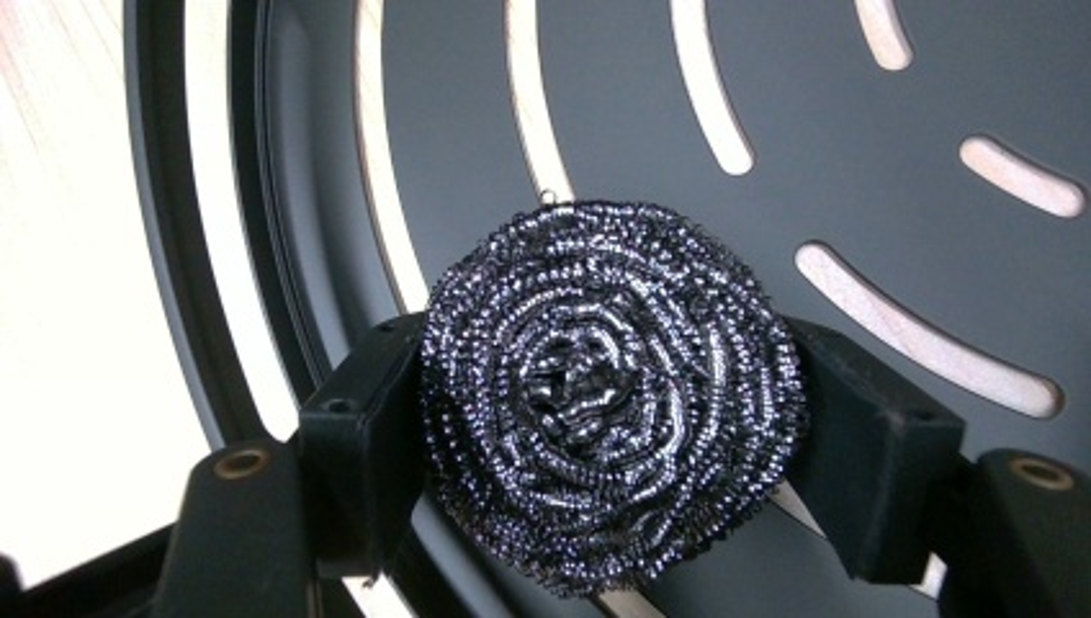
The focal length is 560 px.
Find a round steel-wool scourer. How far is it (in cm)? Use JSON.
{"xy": [611, 384], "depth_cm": 6.8}
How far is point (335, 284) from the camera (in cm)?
13.6
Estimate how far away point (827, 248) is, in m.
0.12
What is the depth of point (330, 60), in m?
0.14
